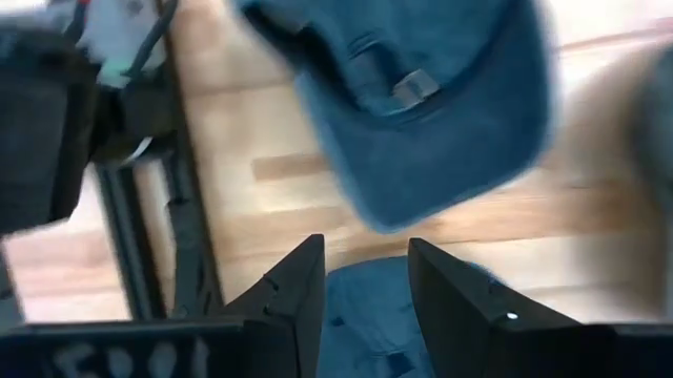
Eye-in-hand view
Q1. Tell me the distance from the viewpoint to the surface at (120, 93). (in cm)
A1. About 20.1 cm

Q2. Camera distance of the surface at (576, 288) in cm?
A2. About 29.0 cm

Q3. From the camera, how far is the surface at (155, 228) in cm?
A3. About 28.1 cm

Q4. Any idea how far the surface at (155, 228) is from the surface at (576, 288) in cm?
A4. About 36.2 cm

